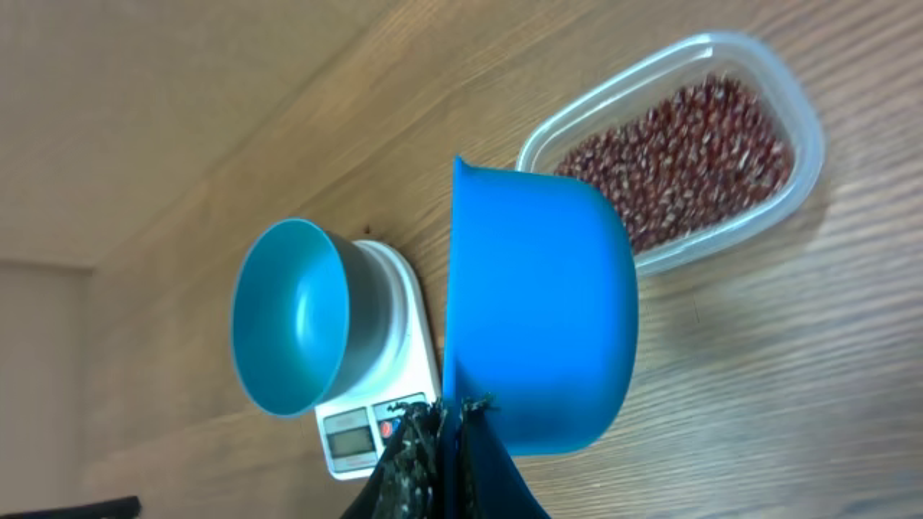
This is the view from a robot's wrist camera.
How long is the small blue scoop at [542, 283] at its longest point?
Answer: 6.7 cm
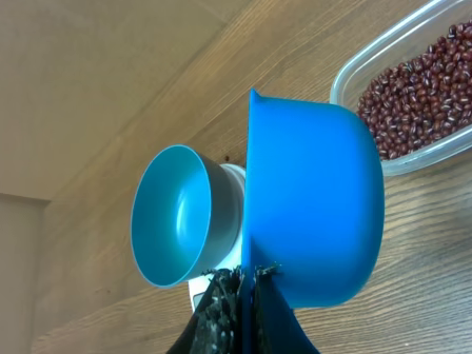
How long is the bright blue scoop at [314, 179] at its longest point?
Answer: 6.7 cm
